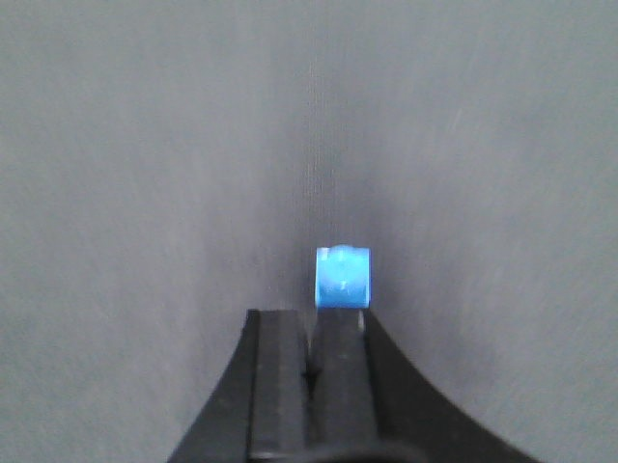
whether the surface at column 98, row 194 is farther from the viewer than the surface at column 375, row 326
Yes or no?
yes
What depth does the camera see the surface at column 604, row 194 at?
about 32.9 centimeters
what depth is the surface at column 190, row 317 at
about 31.1 centimeters
